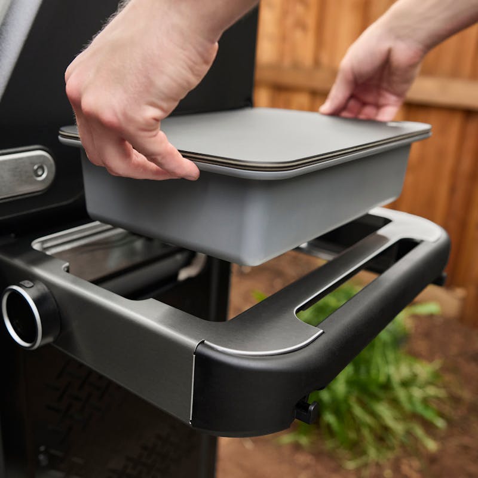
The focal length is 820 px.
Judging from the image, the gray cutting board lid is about 16 in long.
